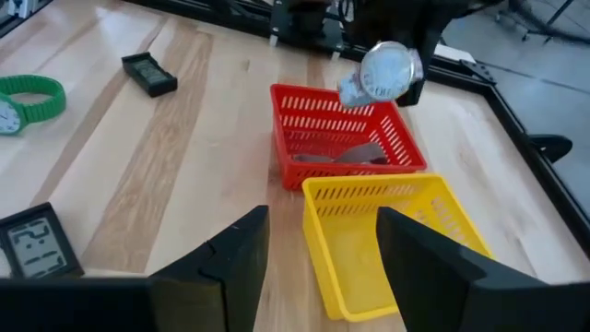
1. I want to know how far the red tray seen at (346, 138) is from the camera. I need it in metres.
0.385 m
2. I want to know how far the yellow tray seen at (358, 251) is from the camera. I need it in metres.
0.285 m
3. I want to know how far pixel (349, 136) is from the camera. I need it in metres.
0.386 m
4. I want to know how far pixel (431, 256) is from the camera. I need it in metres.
0.070 m
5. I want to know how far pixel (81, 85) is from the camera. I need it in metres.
0.328 m
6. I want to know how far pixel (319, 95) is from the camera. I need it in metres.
0.344 m
